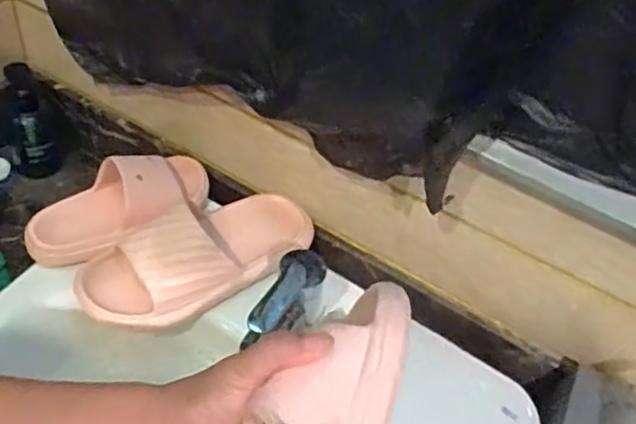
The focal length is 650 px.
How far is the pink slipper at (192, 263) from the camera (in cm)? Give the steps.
Edge pixels: (89, 315), (291, 201)
Real size across the line of sight ~ 25.3 cm
Size in pixels = sqrt((291 - 89)**2 + (315 - 201)**2) = 232 px
Depth = focal length * real size / size in pixels = 650 * 25.3 / 232 = 70.9 cm
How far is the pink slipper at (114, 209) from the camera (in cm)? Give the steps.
Edge pixels: (24, 242), (199, 162)
Real size across the line of sight ~ 21.8 cm
Size in pixels = sqrt((199 - 24)**2 + (242 - 162)**2) = 192 px
Depth = focal length * real size / size in pixels = 650 * 21.8 / 192 = 73.8 cm
